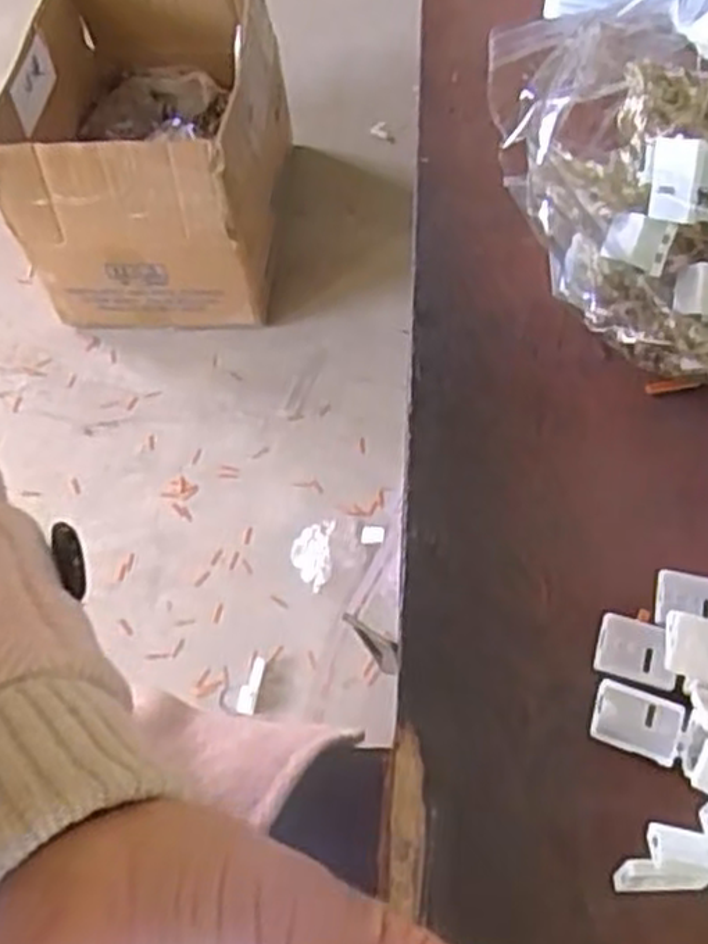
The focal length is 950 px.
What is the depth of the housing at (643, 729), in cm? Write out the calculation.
Edges: (593, 707), (682, 739)
Real size ≈ 3.0 cm
Size in the image = sqrt((682 - 593)^2 + (739 - 707)^2) = 95 px
Depth = focal length * real size / size in the image = 950 * 3.0 / 95 = 30.0 cm
